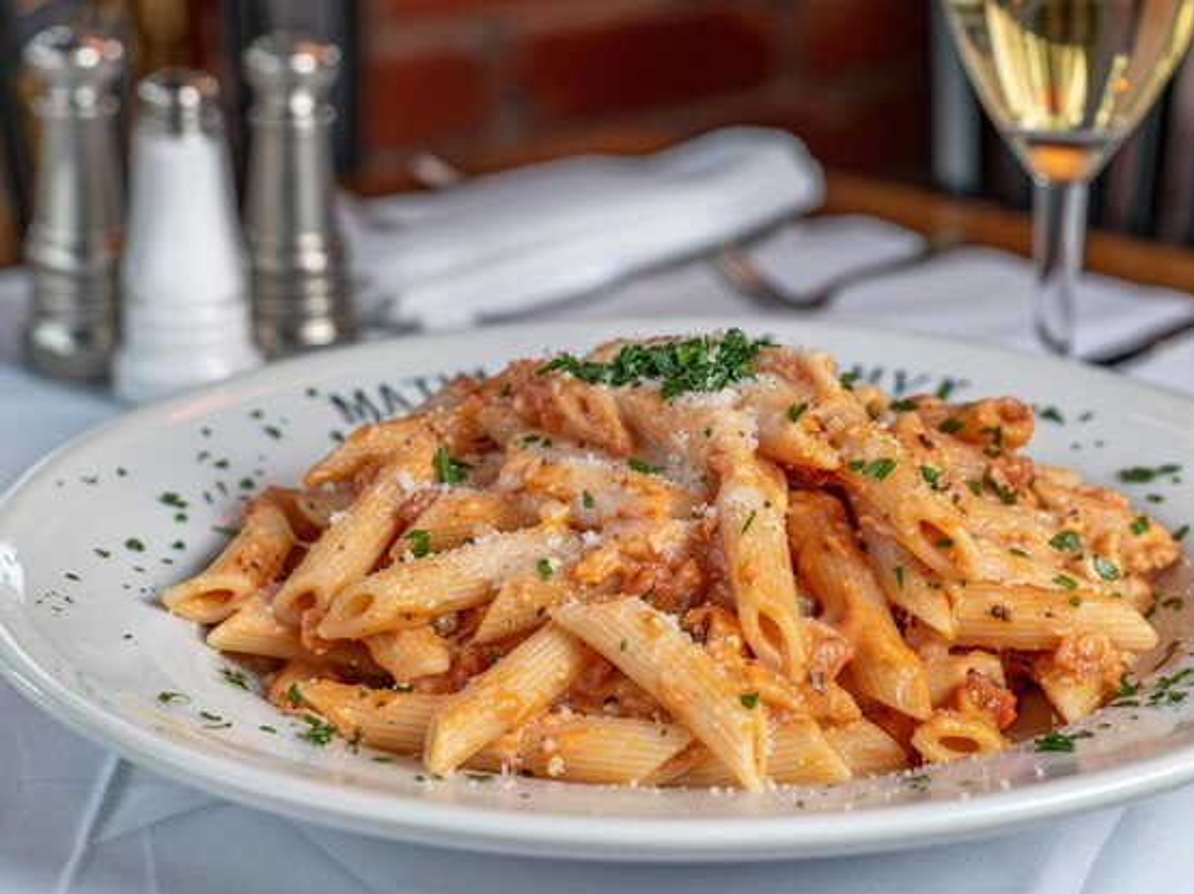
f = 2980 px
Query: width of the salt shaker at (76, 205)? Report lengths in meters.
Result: 0.030
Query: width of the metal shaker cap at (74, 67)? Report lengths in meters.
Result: 0.028
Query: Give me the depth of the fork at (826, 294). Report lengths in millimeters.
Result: 1187
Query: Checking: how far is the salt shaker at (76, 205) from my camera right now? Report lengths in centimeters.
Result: 108.7
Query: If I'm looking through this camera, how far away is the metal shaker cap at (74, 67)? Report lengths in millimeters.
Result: 1060
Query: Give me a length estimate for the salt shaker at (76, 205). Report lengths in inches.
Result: 5.0
